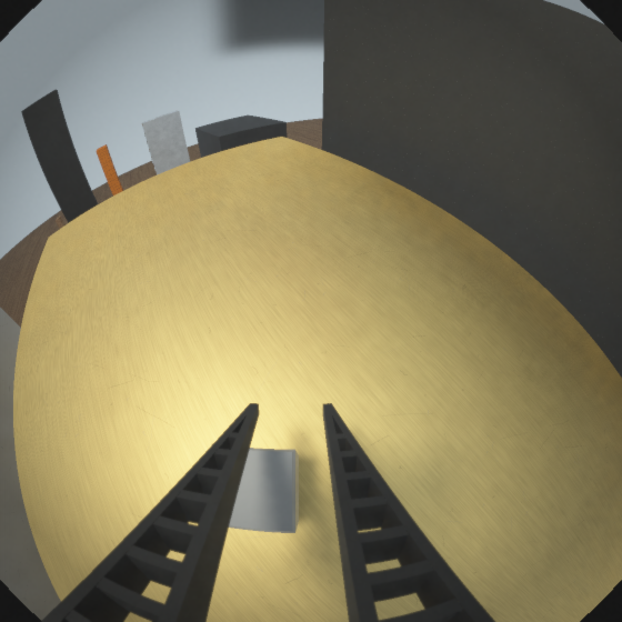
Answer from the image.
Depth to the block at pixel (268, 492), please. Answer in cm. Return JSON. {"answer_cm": 9.4}
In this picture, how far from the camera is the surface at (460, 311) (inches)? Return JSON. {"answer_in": 8.2}
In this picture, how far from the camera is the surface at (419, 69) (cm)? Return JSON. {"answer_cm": 29.6}
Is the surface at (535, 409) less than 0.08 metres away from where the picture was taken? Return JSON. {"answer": false}
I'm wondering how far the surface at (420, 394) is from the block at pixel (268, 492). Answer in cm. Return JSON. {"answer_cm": 12.2}
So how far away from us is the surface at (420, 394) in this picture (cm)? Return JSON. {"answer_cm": 16.4}
